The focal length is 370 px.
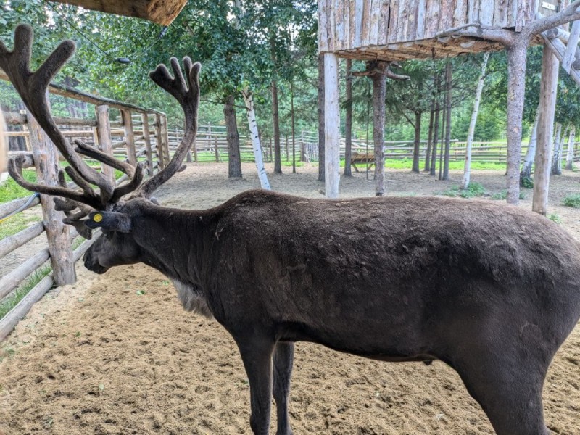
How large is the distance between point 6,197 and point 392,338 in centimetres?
1112

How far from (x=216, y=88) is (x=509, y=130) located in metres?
7.81

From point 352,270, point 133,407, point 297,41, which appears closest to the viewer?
point 352,270

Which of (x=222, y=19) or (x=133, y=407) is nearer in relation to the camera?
(x=133, y=407)

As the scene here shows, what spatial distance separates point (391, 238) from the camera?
2.10m

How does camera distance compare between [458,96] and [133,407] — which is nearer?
[133,407]

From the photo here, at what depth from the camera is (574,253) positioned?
196cm

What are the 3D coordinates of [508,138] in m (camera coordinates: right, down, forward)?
(3.91, -1.41, 6.53)

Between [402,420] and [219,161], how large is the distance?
24.5 meters

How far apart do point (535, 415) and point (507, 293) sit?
2.14 ft

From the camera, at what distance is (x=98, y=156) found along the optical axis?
369cm

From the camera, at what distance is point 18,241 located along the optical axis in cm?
474

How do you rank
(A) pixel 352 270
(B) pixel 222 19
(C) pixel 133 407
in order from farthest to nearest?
(B) pixel 222 19, (C) pixel 133 407, (A) pixel 352 270

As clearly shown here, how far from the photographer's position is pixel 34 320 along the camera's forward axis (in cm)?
459

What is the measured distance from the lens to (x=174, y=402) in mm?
3203

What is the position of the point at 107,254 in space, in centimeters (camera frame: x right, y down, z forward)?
(-153, 31, 307)

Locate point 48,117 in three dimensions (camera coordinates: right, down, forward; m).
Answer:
(-1.88, -0.78, 2.85)

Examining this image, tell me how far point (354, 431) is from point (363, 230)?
1719mm

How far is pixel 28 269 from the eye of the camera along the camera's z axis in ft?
16.0

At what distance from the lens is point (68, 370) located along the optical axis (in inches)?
144

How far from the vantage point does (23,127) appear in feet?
72.6

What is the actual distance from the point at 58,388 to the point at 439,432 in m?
3.36

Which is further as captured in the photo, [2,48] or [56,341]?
[56,341]
